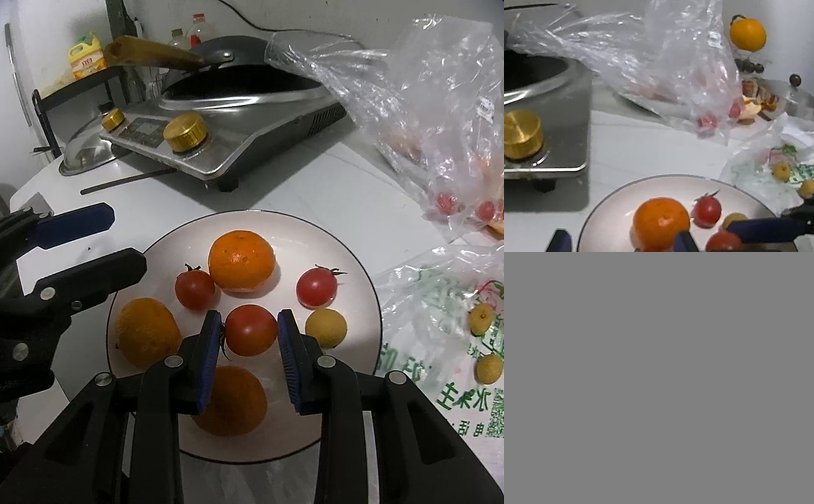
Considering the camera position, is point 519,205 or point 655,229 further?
point 519,205

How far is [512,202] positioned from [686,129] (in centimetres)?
28.1

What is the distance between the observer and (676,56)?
0.36 metres

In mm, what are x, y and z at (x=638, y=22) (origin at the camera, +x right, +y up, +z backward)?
(-33, 199, -459)

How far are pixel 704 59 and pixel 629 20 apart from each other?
0.545 ft

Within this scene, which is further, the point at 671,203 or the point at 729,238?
the point at 671,203

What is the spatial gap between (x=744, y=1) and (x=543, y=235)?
765 millimetres

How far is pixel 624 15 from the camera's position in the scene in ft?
1.51

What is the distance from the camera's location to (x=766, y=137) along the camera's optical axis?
0.32 metres

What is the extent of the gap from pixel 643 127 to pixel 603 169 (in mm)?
129

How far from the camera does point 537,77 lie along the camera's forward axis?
290mm

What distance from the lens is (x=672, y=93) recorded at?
15.95 inches

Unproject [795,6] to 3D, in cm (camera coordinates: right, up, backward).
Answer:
(47.6, 42.7, -71.9)

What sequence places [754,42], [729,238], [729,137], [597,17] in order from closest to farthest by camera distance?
1. [729,238]
2. [729,137]
3. [597,17]
4. [754,42]

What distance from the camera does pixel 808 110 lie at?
0.47 meters

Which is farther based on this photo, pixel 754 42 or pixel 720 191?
pixel 754 42

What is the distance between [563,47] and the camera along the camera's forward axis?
1.179ft

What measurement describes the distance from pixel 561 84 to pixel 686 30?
188 millimetres

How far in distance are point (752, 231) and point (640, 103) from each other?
0.943 ft

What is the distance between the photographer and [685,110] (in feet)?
1.33

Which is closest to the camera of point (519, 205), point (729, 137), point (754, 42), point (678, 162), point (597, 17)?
point (519, 205)

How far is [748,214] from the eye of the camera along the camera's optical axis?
220 millimetres

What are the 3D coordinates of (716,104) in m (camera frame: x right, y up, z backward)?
(0.093, 0.036, -0.403)
